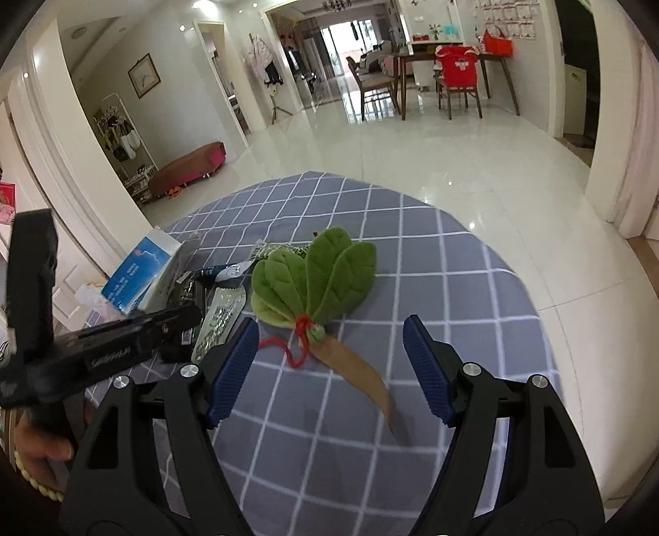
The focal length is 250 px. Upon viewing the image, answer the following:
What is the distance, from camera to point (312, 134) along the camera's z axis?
2.58 meters

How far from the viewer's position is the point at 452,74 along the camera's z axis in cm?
167.4

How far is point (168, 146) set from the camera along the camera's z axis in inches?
98.93

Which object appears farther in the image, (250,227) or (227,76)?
(227,76)

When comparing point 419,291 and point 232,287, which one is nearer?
point 419,291

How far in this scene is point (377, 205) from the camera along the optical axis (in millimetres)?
224

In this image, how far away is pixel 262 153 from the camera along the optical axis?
2588 mm

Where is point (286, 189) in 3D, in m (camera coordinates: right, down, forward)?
(-0.054, -0.080, 0.300)

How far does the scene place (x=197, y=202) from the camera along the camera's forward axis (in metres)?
2.20

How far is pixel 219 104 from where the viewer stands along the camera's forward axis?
2.35 meters

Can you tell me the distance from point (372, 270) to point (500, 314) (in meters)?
0.09

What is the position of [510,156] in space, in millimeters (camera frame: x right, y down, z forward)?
(1281, -700, 1374)

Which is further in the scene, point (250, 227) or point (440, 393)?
point (250, 227)

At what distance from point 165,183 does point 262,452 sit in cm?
337.8

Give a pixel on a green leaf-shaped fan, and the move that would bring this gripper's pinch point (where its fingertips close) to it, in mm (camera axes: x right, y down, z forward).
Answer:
(317,280), offset (-9, -21, 23)

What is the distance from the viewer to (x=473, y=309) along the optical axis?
131 millimetres

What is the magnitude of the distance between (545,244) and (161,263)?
4.281 feet

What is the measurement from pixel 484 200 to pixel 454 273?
1.27m
